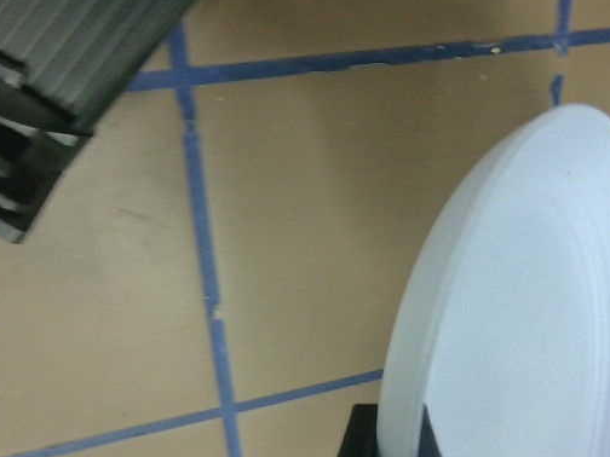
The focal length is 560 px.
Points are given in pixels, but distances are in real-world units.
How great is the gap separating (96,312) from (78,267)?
0.106ft

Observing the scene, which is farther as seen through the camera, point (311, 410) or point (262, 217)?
point (311, 410)

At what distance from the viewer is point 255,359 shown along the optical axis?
1.306 ft

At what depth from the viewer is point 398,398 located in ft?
0.43

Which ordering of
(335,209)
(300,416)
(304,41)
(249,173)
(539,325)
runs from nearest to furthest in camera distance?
(539,325), (304,41), (249,173), (335,209), (300,416)

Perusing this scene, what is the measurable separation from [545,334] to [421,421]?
0.346 feet

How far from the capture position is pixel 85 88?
28.7 centimetres

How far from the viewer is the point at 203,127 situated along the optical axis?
32.5cm

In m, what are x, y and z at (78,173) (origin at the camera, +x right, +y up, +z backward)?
(-0.125, 0.030, -0.318)

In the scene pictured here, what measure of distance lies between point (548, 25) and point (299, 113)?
170 millimetres

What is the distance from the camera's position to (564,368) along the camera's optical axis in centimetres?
22.8

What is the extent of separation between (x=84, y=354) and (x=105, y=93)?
17.0 cm

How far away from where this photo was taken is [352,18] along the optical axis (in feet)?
1.05

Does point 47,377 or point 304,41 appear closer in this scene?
point 304,41

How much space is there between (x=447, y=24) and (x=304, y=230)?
15.4 centimetres

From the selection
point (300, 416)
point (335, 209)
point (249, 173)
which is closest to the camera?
point (249, 173)

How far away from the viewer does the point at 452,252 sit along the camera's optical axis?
5.48 inches

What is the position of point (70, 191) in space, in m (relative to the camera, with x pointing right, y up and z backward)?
(-0.130, 0.020, -0.322)

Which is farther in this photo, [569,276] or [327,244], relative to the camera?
[327,244]

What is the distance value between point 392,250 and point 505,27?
161mm

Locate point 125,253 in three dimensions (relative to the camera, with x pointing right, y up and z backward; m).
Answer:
(-0.108, -0.015, -0.344)

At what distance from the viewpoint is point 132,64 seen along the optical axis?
0.948 ft

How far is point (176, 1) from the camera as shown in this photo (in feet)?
0.92
